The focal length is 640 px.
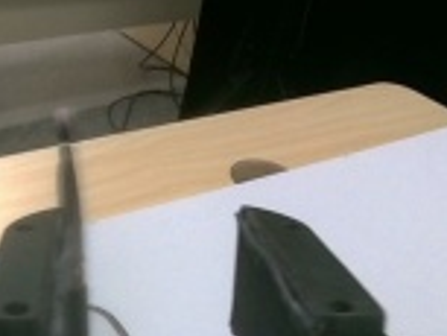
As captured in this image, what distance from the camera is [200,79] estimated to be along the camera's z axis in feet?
4.728

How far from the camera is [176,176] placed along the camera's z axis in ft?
1.367

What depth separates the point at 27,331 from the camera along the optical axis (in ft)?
0.243

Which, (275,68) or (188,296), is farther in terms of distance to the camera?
(275,68)

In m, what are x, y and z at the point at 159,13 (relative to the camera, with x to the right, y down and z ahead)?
(-0.182, -0.423, 1.781)

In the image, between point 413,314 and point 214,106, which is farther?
point 214,106

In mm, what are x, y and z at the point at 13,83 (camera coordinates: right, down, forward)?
(-610, -250, 1796)

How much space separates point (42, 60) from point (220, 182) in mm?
1677

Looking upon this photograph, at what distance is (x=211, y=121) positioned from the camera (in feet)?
1.614

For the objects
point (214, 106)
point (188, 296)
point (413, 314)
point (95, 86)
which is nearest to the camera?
point (188, 296)

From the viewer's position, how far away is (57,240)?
97mm

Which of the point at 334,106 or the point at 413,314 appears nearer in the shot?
the point at 413,314

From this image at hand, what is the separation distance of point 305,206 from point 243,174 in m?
0.064

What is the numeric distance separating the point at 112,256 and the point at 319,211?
135mm

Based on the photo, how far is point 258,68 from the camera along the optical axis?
150.9 cm

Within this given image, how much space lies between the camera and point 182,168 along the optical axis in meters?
0.427

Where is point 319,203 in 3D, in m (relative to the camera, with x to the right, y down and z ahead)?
(0.054, 0.021, 0.393)

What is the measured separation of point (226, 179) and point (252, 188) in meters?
0.043

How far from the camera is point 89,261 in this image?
11.68 inches

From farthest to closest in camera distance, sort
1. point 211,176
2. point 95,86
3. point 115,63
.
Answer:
1. point 115,63
2. point 95,86
3. point 211,176

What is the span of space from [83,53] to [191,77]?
0.762 meters

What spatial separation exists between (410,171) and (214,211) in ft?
0.523

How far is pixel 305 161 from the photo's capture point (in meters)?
0.474
